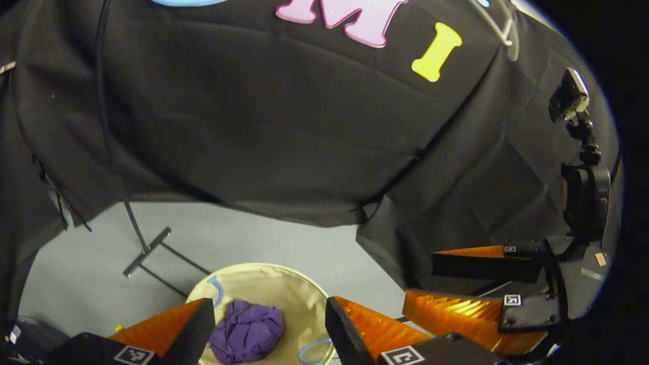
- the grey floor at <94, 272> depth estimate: 56.9 centimeters
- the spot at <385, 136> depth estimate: 89.5 centimeters
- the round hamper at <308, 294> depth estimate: 55.9 centimeters
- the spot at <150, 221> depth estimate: 85.6 centimeters
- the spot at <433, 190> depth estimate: 101.2 centimeters
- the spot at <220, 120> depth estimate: 67.0 centimeters
